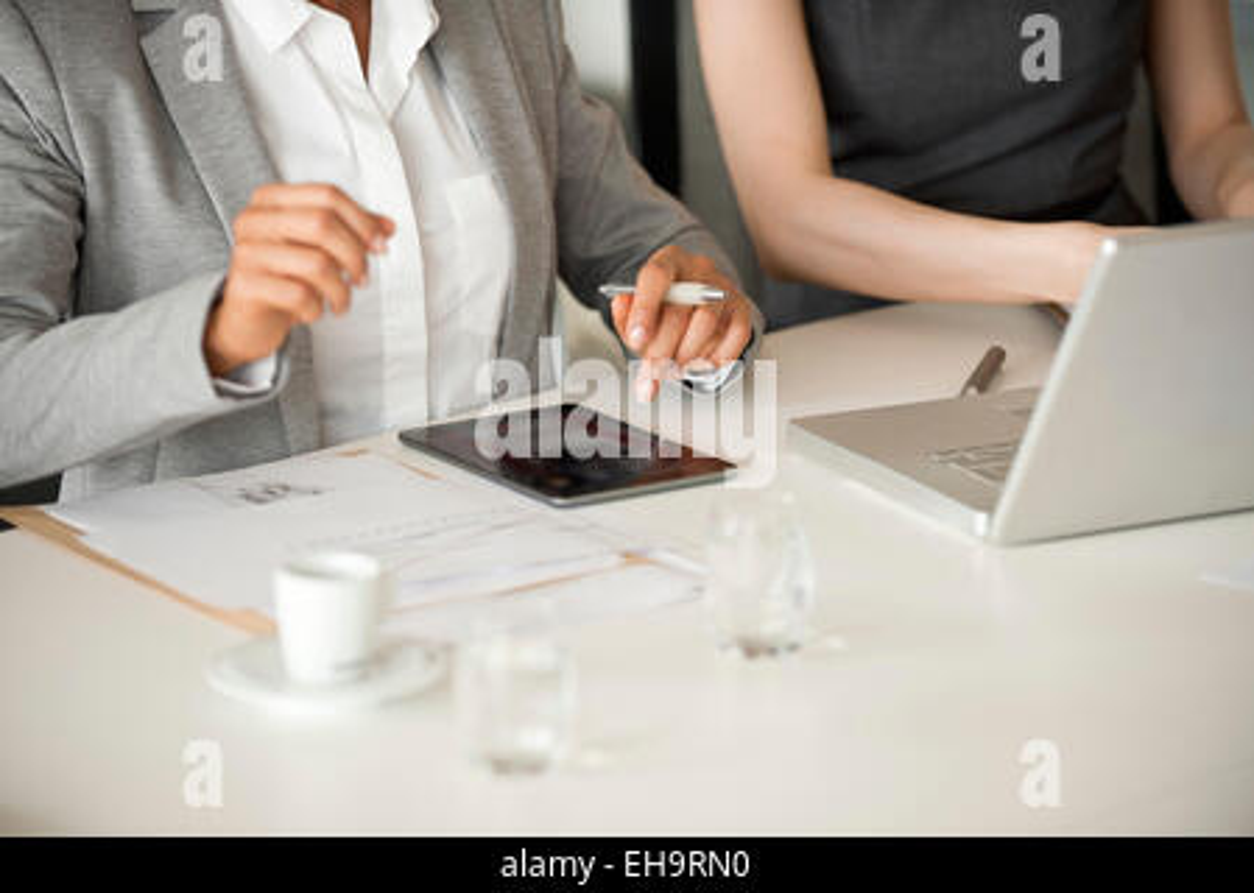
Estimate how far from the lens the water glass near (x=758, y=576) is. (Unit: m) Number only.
1.25
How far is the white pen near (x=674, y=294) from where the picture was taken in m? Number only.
1.70
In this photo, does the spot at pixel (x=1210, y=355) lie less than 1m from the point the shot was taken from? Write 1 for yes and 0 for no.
0
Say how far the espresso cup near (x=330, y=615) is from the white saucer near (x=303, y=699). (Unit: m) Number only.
0.04
